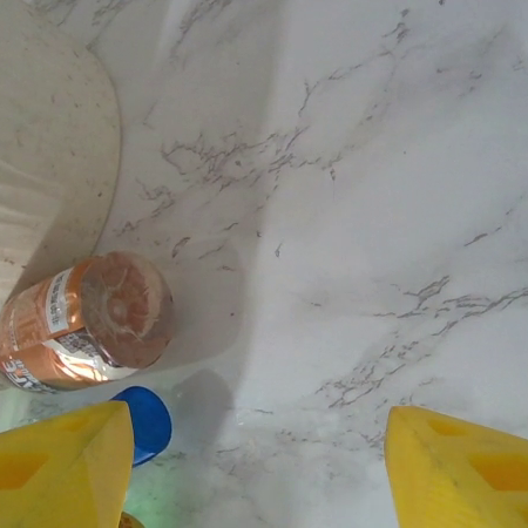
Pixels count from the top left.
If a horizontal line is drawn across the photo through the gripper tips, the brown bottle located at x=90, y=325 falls above it.
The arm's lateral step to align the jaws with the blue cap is 4.9 centimetres left.
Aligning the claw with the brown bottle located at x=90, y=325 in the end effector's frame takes 7.0 centimetres left and 3.6 centimetres down.
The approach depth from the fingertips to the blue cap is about 8.7 centimetres.
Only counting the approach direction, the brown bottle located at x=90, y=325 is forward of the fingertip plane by 8.9 centimetres.
